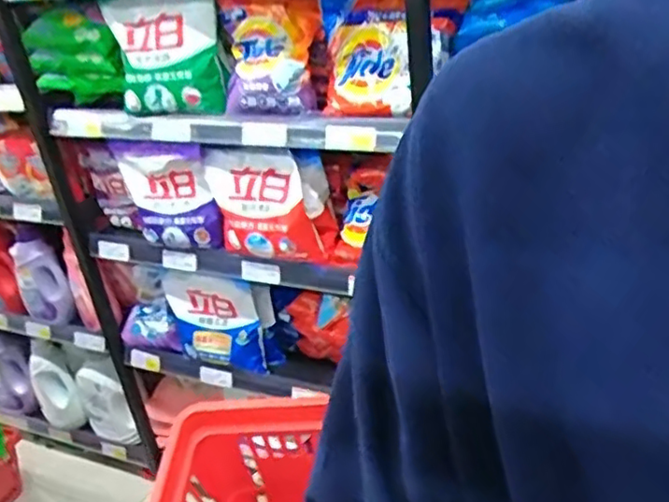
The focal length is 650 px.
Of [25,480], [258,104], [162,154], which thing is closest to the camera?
[258,104]

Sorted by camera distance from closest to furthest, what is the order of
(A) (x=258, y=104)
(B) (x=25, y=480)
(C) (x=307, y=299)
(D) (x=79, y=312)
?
(A) (x=258, y=104) < (C) (x=307, y=299) < (D) (x=79, y=312) < (B) (x=25, y=480)

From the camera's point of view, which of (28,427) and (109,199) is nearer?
(109,199)

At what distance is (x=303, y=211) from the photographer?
122.3cm

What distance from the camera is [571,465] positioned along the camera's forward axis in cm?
23.8

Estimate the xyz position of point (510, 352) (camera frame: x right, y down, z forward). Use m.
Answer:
(0.069, 0.040, 0.249)

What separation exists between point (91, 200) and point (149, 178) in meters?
0.238

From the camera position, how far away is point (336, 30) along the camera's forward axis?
1.150 meters

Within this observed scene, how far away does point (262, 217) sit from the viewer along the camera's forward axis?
129.9 centimetres

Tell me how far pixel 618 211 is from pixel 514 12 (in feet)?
2.731

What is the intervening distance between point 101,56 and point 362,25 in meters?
0.578

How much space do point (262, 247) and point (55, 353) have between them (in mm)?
909

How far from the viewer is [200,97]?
1246 millimetres

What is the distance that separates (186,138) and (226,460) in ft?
2.594

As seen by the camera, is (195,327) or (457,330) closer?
(457,330)

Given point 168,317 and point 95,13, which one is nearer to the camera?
point 95,13

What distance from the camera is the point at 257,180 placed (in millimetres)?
1274

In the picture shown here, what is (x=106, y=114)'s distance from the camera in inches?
56.11

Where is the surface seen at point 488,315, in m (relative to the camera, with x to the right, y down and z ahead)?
(0.062, 0.026, 0.257)

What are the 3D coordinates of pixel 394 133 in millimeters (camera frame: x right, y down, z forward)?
(103, -200, 1105)

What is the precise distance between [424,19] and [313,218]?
0.440 metres

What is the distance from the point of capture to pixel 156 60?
1.269m

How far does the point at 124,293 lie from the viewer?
65.57 inches
